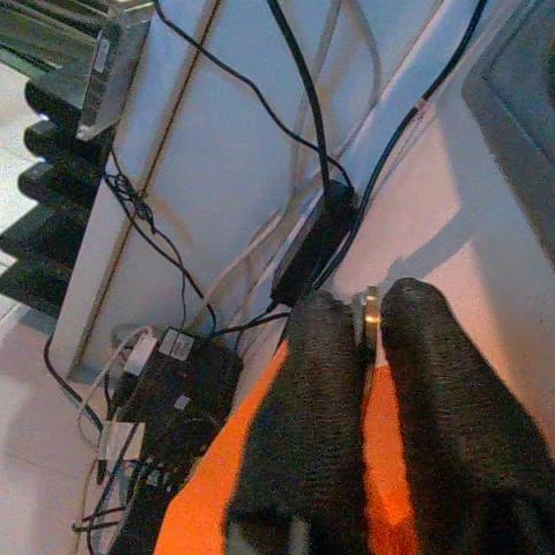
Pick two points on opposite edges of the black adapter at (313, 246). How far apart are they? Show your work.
Physical span ≈ 13.5 cm
Edges: (279, 303), (350, 187)
Span in the image = sqrt((350 - 279)^2 + (303 - 187)^2) = 136 px
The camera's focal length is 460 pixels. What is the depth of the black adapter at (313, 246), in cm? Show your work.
Depth = focal length * physical span / span in the image = 460 * 13.5 / 136 = 45.7 cm
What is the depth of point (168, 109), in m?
0.412
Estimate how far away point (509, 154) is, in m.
0.235
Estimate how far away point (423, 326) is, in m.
0.079
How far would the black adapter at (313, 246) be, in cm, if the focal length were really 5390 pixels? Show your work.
Depth = focal length * physical span / span in the image = 5390 * 13.5 / 136 = 535.0 cm
